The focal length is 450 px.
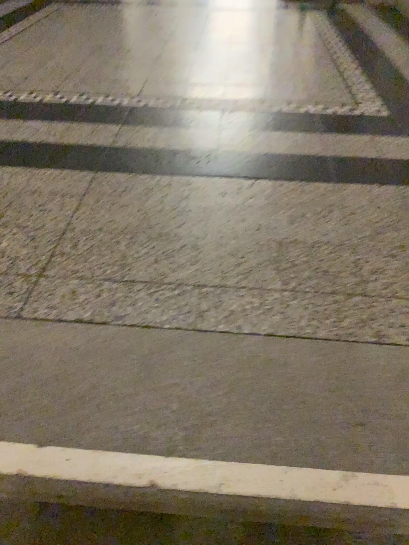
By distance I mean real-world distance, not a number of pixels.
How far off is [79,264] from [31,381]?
0.37 metres

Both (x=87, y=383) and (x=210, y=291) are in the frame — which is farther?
(x=210, y=291)

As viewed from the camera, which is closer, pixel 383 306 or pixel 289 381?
pixel 289 381

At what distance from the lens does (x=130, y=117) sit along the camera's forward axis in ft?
6.48

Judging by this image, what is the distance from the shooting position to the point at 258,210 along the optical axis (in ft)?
4.56

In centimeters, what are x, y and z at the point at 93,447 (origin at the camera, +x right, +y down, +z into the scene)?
(-19, 31, 79)

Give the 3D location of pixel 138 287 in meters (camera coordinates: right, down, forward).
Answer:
(-0.16, 0.05, 1.10)

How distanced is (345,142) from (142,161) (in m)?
0.79

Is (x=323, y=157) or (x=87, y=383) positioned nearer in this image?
(x=87, y=383)

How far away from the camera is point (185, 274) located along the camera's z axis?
3.74 ft

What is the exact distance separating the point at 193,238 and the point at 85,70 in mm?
1734

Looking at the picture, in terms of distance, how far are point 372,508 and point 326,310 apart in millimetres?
432

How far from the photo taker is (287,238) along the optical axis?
1.27 meters

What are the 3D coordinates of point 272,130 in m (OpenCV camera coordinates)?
(0.29, -0.57, 1.87)

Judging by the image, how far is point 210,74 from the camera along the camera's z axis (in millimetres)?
2467

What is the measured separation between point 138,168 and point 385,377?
108 centimetres

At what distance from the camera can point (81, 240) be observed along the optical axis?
1252 millimetres

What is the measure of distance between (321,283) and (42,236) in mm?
776

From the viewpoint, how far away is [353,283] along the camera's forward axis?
3.65 ft

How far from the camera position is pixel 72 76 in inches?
95.7

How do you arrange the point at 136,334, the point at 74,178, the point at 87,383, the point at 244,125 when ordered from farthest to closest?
the point at 244,125, the point at 74,178, the point at 136,334, the point at 87,383

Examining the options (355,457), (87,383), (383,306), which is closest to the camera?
(355,457)

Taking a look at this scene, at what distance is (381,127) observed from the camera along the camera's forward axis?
74.7 inches
